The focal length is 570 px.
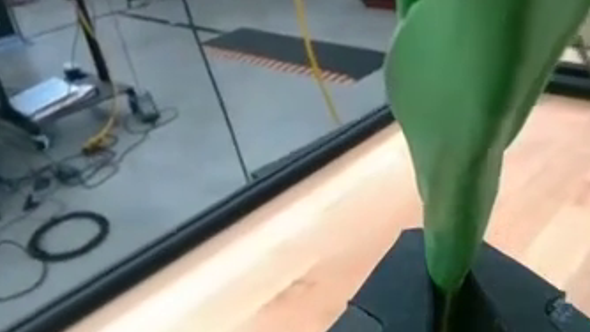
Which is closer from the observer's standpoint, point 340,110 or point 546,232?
point 546,232

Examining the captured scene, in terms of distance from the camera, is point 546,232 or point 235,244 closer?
point 546,232

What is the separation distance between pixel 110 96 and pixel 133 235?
1395mm

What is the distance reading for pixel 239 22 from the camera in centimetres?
498.8

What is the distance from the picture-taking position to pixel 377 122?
731 mm

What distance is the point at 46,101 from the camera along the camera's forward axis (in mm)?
3446

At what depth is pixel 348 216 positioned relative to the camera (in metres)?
0.576

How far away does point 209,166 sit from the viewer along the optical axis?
2862 mm

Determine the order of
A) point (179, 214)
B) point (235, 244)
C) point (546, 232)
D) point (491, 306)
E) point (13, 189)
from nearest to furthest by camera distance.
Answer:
point (491, 306) < point (546, 232) < point (235, 244) < point (179, 214) < point (13, 189)

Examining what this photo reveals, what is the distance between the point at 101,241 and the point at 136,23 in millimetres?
3426

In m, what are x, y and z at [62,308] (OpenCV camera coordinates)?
(-0.188, 0.117, 0.501)

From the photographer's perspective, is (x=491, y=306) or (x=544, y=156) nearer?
(x=491, y=306)

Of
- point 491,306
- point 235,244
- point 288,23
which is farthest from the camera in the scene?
point 288,23

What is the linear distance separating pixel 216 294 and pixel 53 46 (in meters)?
4.093

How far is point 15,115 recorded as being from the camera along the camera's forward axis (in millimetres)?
3397

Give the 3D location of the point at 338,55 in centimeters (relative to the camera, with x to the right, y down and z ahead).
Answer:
(30.4, -75.2, 390.3)

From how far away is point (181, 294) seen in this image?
512mm

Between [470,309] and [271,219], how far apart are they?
1.700ft

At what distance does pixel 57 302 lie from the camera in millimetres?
508

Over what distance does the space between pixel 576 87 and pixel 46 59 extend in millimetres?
3922

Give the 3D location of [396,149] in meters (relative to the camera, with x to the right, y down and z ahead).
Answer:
(0.124, -0.020, 0.683)

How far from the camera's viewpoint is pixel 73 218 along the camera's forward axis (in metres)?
2.633
